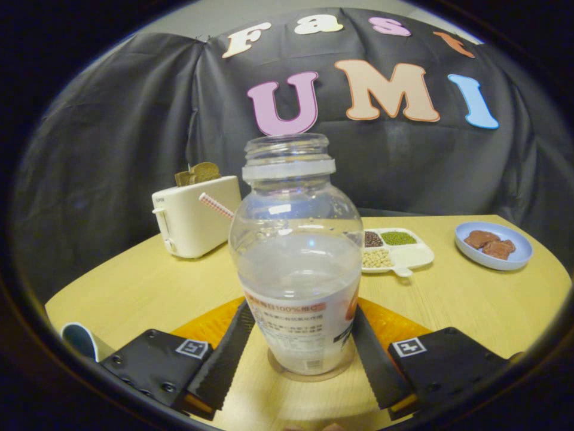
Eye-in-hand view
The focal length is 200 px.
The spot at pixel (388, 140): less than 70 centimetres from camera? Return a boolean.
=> true
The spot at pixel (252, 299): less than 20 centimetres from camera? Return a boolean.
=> true
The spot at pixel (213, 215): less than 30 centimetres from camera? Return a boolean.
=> false
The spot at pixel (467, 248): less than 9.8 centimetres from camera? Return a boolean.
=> false
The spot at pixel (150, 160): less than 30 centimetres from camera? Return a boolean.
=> false
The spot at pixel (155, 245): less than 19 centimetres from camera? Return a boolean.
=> false
